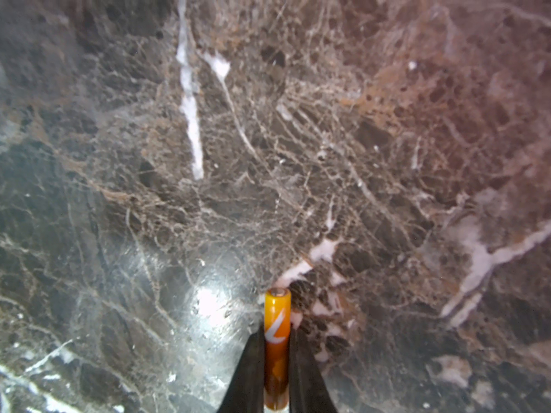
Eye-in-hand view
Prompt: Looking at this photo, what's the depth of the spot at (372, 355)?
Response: About 9cm.

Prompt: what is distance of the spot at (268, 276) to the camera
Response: About 10cm.

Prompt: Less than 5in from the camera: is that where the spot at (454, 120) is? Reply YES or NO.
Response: YES.

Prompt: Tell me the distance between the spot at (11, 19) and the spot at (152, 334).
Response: About 14cm.

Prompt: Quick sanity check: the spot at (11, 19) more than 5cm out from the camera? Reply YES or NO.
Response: YES.

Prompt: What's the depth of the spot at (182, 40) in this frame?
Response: About 9cm.

